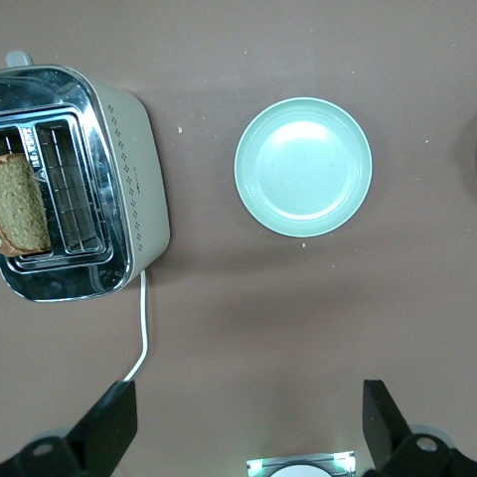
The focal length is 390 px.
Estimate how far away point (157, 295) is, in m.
0.622
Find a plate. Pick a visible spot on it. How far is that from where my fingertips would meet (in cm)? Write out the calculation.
Where the fingertips would meet: pixel (251, 388), depth ≈ 16.4 cm
Plate: pixel (304, 154), depth ≈ 56.8 cm
Forward = object depth − fingertip depth = 56.8 − 16.4 = 40.4 cm
Right of the fingertips ≈ 5.3 cm
Down from the fingertips ≈ -19.2 cm
Distance = √(forward² + right² + down²) = √(40.4² + 5.3² + (-19.2)²) = 45.0 cm
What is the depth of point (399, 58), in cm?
54.4
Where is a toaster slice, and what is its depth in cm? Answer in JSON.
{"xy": [6, 196], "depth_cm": 38.3}
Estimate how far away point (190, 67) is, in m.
0.547
